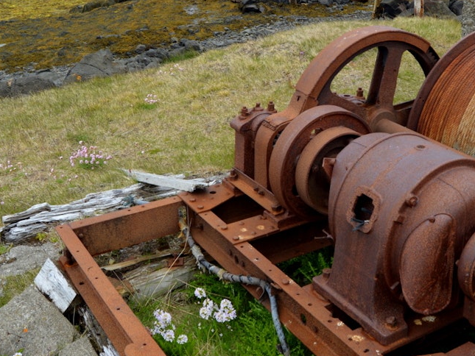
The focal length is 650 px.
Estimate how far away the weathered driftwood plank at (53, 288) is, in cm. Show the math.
Edge pixels: (40, 269), (72, 302)
Physical size ≈ 31.1 cm
Size in pixels = sqrt((72 - 40)^2 + (302 - 269)^2) = 46 px
Distance = focal length * physical size / size in pixels = 650 * 31.1 / 46 = 439.5 cm
